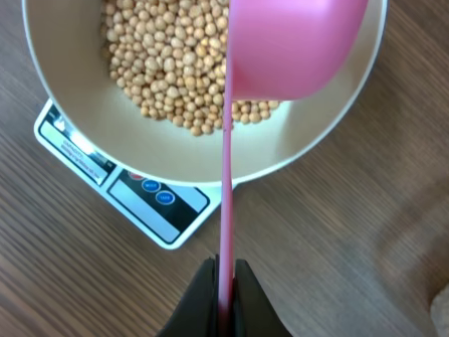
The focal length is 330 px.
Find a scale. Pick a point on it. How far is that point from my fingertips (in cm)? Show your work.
Where the fingertips would meet: at (224, 275), depth ≈ 9.5 cm
Scale: at (167, 209), depth ≈ 25.4 cm
Ahead = object depth - fingertip depth = 25.4 - 9.5 = 15.9 cm
Right of the fingertips ≈ -4.5 cm
Down from the fingertips ≈ 0.7 cm
Distance = √(ahead² + right² + down²) = √(15.9² + (-4.5)² + 0.7²) = 16.5 cm
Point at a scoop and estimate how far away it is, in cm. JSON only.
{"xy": [296, 13], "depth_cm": 10.2}
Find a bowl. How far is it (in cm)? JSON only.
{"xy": [156, 150], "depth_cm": 18.5}
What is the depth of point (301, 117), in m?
0.178
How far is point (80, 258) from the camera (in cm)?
28.9
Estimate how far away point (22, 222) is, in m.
0.289
